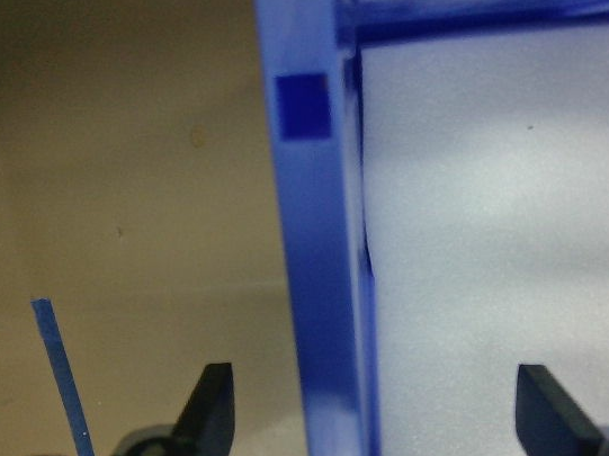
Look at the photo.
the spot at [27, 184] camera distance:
23.5 cm
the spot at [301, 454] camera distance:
26.2 cm
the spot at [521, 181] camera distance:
20.6 cm
